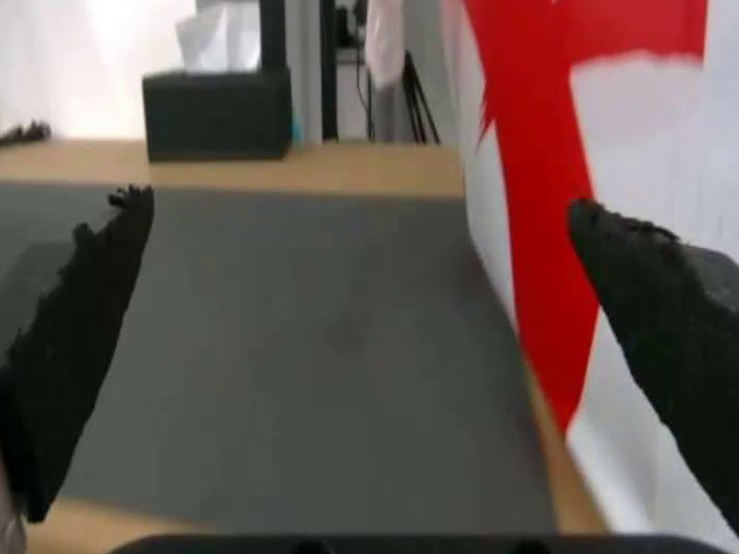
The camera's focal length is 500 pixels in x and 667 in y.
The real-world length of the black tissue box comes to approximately 21 centimeters.
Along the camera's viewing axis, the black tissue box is 72 centimeters out.
